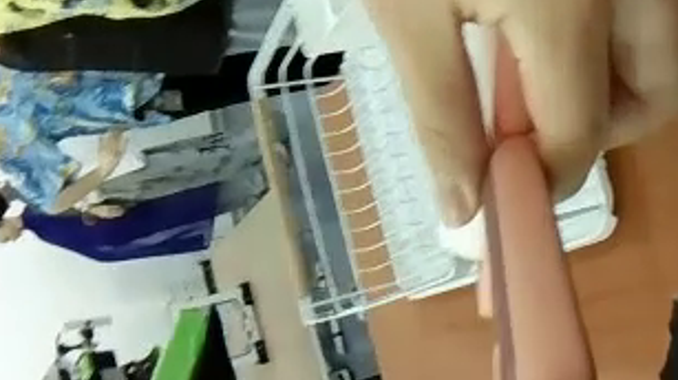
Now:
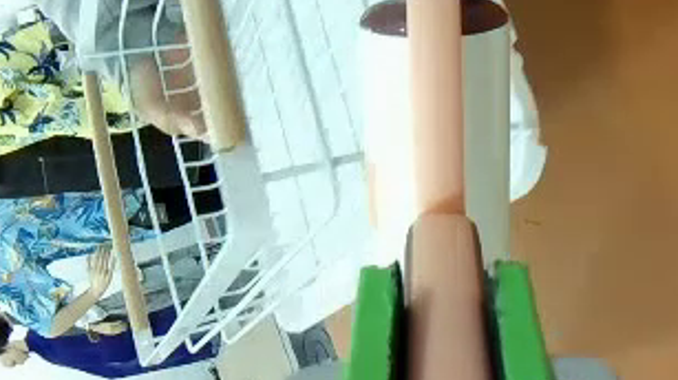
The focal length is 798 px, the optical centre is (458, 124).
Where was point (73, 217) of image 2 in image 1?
[91, 96]
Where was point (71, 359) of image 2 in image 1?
[65, 239]
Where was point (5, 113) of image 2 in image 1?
out of view
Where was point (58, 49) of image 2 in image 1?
out of view
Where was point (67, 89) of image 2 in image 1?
out of view
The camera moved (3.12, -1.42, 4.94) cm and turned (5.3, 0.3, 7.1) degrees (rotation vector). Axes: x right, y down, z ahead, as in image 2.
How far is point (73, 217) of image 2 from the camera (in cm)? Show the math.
Same point in image 1: (91, 96)
Lens distortion: too large to triangulate
Depth by eye: about 204.5 cm
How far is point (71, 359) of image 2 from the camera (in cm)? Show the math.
Same point in image 1: (65, 239)
Lens distortion: too large to triangulate
Depth by eye: about 387.4 cm
